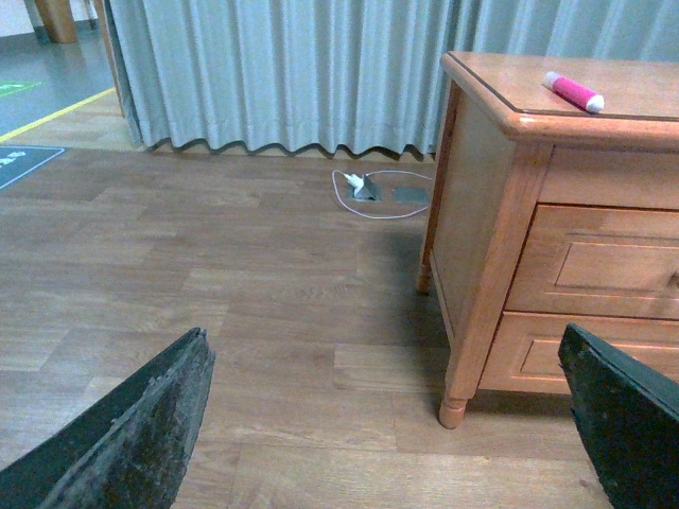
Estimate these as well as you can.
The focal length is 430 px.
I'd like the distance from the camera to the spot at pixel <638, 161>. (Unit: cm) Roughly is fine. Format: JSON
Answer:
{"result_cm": 42}
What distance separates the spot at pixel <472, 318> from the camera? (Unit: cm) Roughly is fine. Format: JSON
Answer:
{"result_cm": 54}
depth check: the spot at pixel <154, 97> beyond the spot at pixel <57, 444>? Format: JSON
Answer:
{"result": true}
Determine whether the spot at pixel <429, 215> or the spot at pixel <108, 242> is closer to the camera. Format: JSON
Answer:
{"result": "spot at pixel <429, 215>"}
